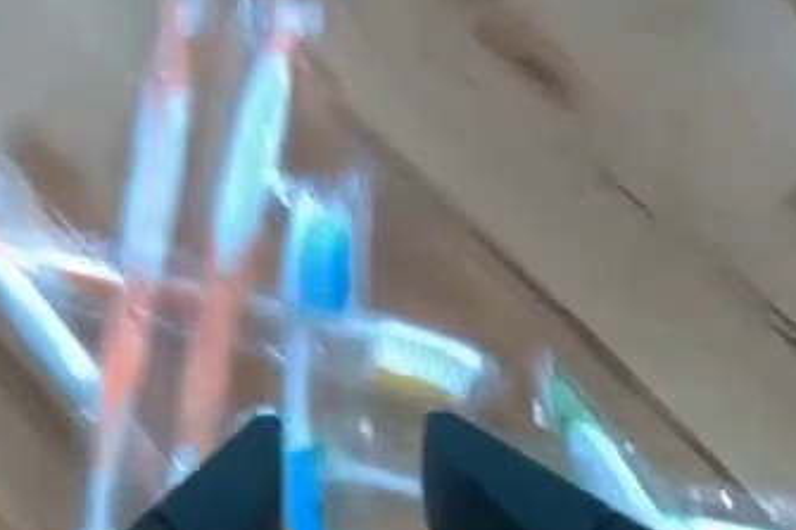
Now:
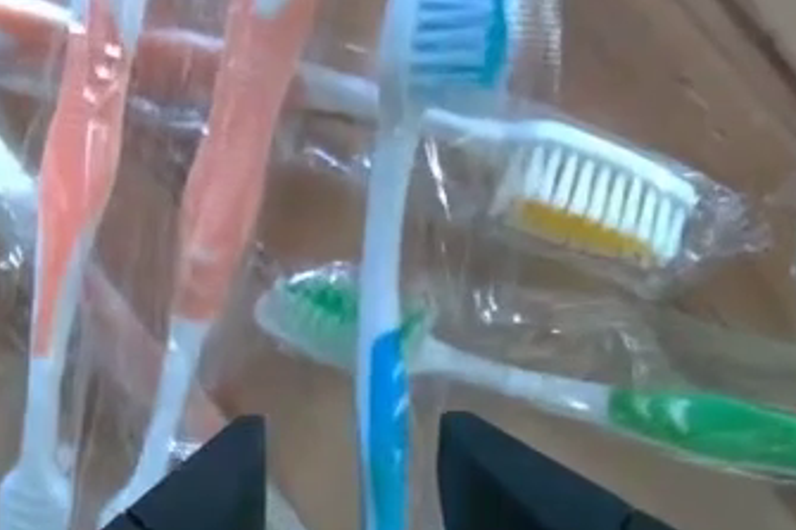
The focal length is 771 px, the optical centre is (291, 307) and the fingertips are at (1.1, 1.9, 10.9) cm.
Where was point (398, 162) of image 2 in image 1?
[294, 348]
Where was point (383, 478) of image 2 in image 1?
out of view
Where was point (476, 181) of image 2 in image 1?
[348, 358]
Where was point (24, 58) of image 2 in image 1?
[95, 298]
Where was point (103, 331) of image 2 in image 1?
[135, 456]
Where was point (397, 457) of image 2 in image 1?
out of view
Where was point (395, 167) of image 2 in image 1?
[299, 351]
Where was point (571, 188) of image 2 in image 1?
[405, 361]
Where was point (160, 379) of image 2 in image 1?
[169, 484]
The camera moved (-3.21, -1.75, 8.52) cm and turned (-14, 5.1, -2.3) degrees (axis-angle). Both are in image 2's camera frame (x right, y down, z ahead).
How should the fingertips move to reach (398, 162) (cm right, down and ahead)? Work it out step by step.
In image 1: (294, 348)
Lens distortion: small
Corrected for the turn = (294, 348) rotated by (14, -5.1, 2.3) degrees = (227, 156)
Parallax in x = 227 − 398 = -171 px
Pixels from centre = 227 − 291 = -64 px
Depth = (focal length × move right − pixels from centre × move ahead) / parallax = (771 × (-3.21) − (-64) × 8.52) / (-171) = (-2474.91 − (-545.28)) / (-171) = -1929.63 / (-171) = 11.3 cm
Right of the camera = (x − centre x) × depth / focal length = (398 − 291) × 11.3 / 771 = 1.6 cm
Down from the camera = (y − centre y) × depth / focal length = (162 − 307) × 11.3 / 771 = -2.1 cm
Offset = (right, down, depth) − fingertips = (1.6, -2.1, 11.3) − (1.1, 1.9, 10.9) = (0.5, -4.0, 0.4) cm
Is that point where the fingertips would close? no
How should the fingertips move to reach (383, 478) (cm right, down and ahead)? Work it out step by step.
In image 1: out of view, so can't triangulate
Depth ≈ 12.4 cm
Right of the camera = (x − centre x) × depth / focal length = (383 − 291) × 12.4 / 771 = 1.5 cm
Down from the camera = (y − centre y) × depth / focal length = (478 − 307) × 12.4 / 771 = 2.8 cm
Offset = (right, down, depth) − fingertips = (1.5, 2.8, 12.4) − (1.1, 1.9, 10.9) = (0.4, 0.9, 1.5) cm
Is that point where the fingertips would close? maybe
